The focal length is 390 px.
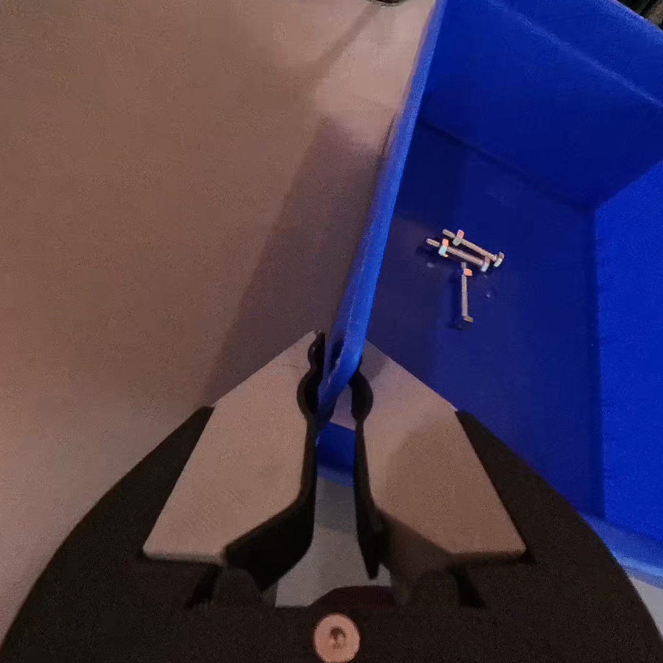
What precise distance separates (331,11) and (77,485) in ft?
1.241

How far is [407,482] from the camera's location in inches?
2.89

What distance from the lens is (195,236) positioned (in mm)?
216

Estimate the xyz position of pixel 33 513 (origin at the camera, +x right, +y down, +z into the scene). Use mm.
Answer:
(-114, 70, 143)

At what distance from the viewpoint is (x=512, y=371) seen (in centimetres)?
23.9

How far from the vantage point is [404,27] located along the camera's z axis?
363 millimetres

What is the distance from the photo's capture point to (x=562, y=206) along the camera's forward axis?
0.321 m

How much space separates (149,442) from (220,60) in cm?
25.0

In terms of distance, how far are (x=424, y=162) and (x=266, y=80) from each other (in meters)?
0.121

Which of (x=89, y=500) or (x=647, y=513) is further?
(x=647, y=513)

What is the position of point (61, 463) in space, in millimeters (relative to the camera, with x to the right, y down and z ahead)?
(-109, 54, 152)

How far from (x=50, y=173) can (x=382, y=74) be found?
0.815ft

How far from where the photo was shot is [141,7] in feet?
0.903

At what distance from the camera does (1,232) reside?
7.31 inches

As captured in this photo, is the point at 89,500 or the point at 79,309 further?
the point at 79,309

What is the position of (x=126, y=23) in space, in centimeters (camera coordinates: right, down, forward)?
(-12.7, -18.7, 26.5)

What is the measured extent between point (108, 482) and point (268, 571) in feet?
0.393

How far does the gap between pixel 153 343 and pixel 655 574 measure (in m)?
0.238

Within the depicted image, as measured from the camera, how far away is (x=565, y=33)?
251mm

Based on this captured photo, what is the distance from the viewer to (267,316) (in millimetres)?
208
